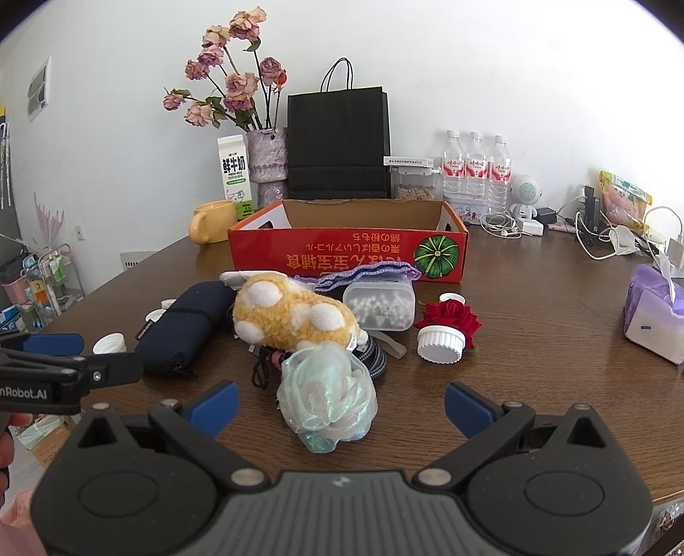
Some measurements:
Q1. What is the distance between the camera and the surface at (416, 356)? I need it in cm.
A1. The surface at (416, 356) has a depth from the camera of 28.1 cm.

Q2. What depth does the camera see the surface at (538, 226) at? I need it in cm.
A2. The surface at (538, 226) is at a depth of 61.6 cm.

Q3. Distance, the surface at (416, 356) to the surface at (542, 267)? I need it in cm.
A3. The surface at (542, 267) lies at a distance from the surface at (416, 356) of about 34.2 cm.

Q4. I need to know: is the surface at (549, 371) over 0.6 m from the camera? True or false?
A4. false

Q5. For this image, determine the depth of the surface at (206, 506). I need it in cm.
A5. The distance between the lens and the surface at (206, 506) is 4.4 cm.

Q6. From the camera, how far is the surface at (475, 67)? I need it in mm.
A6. The range from the camera to the surface at (475, 67) is 596 mm.

